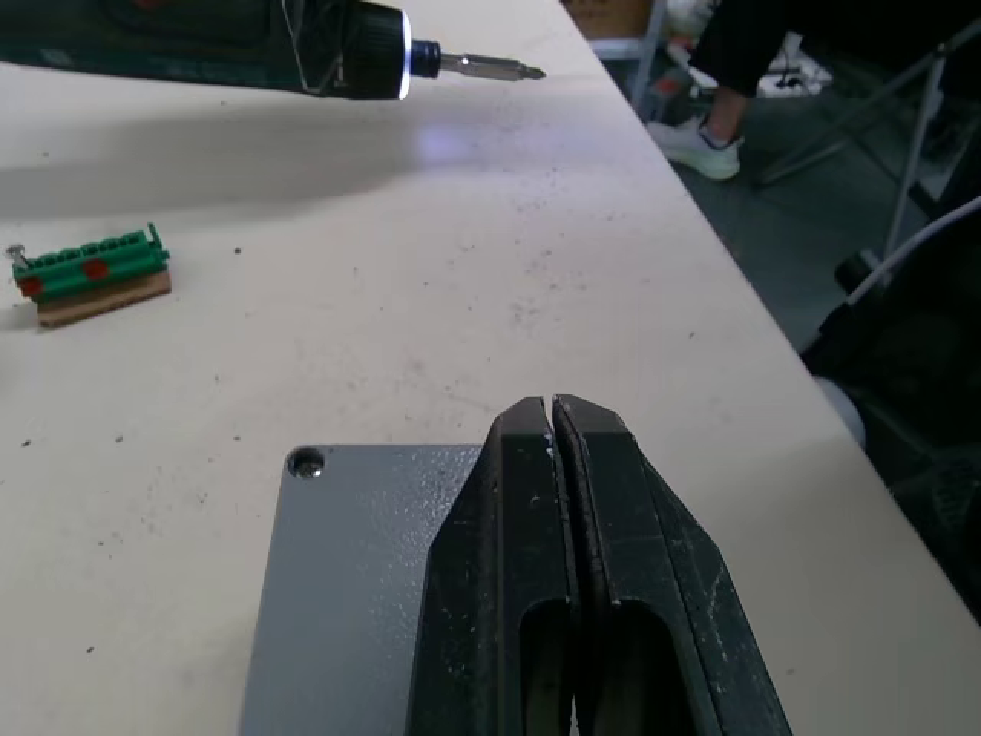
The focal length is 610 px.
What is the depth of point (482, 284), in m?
0.238
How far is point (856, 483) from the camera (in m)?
0.201
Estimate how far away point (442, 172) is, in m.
0.281
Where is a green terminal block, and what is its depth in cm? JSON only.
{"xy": [72, 272], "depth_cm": 20.8}
